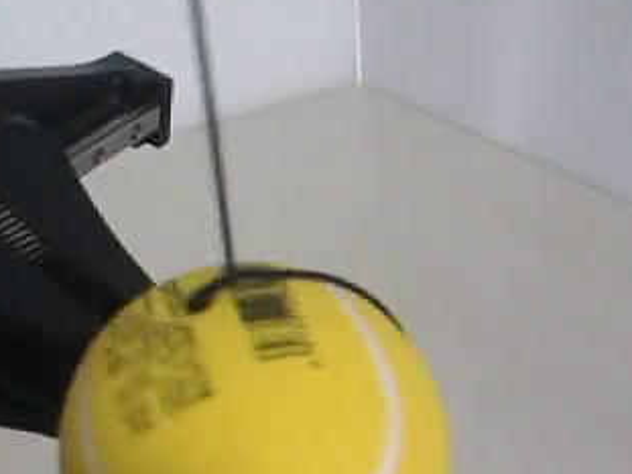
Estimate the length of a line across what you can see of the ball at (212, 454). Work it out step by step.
Real size: about 5.1 cm
Opposite edges: (59, 454), (448, 454)
Size in the image = 448 - 59 = 389 px
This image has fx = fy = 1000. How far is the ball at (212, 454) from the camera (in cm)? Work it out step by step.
Distance = focal length * real size / size in the image = 1000 * 5.1 / 389 = 13.1 cm
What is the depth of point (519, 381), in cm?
56.0
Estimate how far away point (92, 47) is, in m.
0.862
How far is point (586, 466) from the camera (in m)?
0.493
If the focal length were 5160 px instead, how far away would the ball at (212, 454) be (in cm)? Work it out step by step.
Distance = focal length * real size / size in the image = 5160 * 5.1 / 389 = 67.7 cm
